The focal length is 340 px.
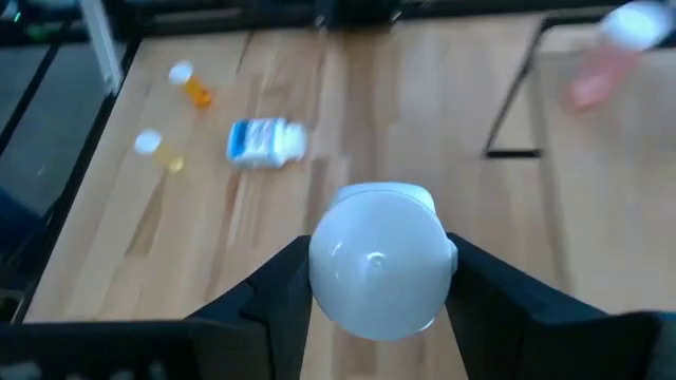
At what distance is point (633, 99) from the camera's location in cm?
38.7

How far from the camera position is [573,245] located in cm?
33.6

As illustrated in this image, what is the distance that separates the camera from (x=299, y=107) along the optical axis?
448 millimetres

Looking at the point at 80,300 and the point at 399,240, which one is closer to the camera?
the point at 399,240

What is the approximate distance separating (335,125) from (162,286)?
0.898ft

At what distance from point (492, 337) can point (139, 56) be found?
0.630 m

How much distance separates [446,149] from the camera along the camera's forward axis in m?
0.396

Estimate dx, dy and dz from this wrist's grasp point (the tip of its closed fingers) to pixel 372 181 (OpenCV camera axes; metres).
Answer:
(0.021, -0.028, 0.284)

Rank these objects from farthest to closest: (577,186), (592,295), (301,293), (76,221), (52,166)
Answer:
1. (52,166)
2. (76,221)
3. (577,186)
4. (592,295)
5. (301,293)

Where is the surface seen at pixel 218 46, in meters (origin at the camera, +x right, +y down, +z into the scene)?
(-0.193, -0.217, 0.516)

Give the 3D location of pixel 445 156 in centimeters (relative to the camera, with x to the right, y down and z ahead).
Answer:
(11.5, -3.8, 39.3)

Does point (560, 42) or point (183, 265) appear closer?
point (183, 265)

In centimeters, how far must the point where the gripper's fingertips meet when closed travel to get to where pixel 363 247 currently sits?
2.3

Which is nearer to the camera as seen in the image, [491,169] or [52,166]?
[491,169]

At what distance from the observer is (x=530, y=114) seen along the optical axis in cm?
39.9

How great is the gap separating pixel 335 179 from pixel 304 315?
0.313m

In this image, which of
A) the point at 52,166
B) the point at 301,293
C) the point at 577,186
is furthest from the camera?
the point at 52,166

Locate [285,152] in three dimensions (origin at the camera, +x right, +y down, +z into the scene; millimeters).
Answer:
(-68, -42, 392)

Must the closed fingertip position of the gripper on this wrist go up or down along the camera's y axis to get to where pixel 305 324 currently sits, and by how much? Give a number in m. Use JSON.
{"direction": "down", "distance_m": 0.018}

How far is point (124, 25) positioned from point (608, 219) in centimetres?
69.1

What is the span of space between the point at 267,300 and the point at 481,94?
0.420m

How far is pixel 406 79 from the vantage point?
17.41 inches

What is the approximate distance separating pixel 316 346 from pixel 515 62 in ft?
1.343

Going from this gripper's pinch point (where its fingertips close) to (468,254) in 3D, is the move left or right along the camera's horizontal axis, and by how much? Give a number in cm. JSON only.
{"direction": "right", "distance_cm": 2.1}

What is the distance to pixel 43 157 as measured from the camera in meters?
0.475

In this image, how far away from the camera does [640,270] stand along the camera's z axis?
1.047 feet

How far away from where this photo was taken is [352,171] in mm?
401
